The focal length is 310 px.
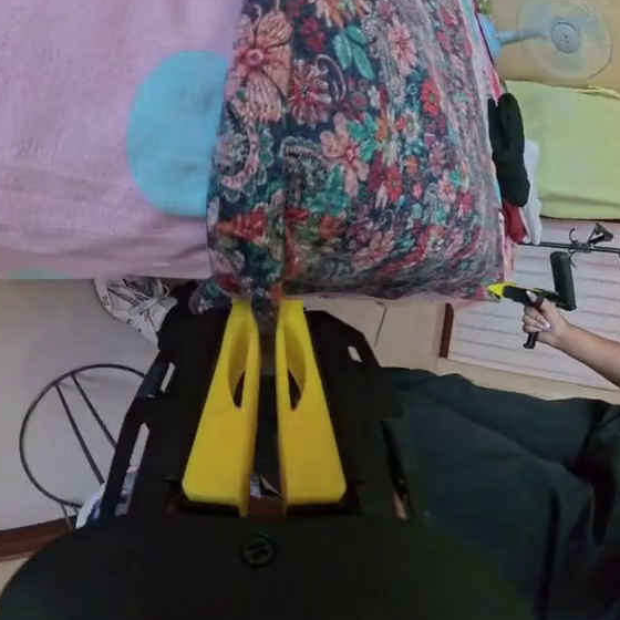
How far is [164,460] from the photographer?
6.3 centimetres

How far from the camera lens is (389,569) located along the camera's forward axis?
44 mm

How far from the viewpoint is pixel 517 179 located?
2.398ft

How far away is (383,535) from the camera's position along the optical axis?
0.049m

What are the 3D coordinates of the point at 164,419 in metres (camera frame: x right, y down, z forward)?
(-0.037, 0.028, 0.071)

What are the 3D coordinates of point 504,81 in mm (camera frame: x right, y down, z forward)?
(1318, -1468, 1509)

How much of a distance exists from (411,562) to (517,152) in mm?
946

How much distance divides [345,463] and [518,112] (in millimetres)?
1040

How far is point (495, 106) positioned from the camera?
0.703m

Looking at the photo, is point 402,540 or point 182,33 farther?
point 182,33

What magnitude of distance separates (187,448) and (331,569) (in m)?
0.042

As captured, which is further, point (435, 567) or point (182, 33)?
point (182, 33)

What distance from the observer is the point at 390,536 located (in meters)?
0.049

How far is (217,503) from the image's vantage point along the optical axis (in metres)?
0.059

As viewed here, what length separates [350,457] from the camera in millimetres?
70

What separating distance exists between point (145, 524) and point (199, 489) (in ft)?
0.052

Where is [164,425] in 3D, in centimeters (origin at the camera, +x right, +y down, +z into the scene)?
(-3.6, 2.9, 7.0)

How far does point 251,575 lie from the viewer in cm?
4.1

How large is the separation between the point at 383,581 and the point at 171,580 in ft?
0.121

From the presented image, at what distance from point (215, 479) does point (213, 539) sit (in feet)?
0.058
